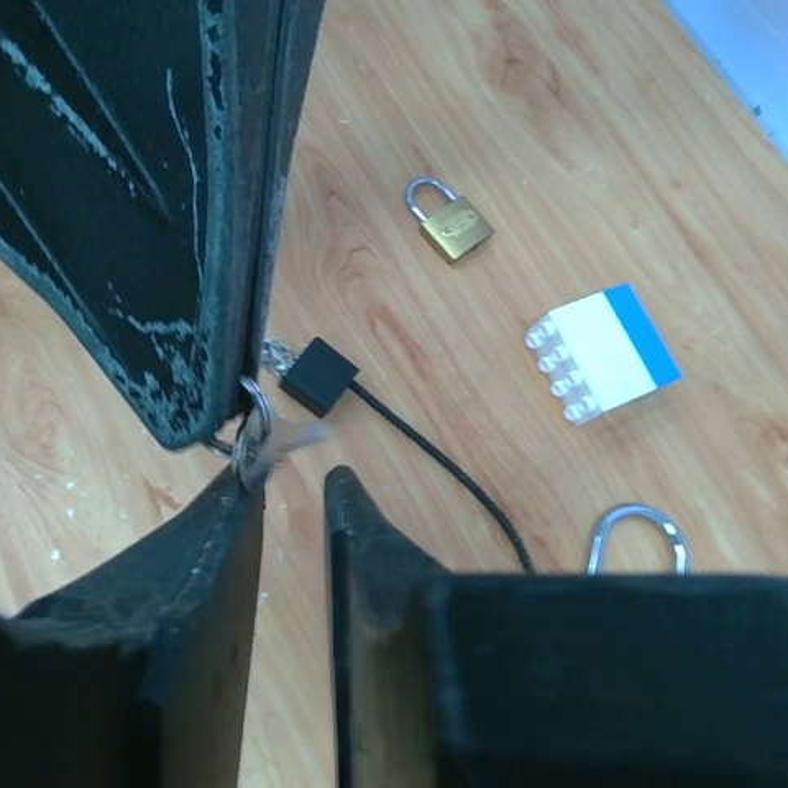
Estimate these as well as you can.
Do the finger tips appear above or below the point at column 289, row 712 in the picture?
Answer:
Above
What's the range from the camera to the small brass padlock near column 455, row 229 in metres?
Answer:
0.431 m
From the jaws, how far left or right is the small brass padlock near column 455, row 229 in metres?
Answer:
Right 0.088 m
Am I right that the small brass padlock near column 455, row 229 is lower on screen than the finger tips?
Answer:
No
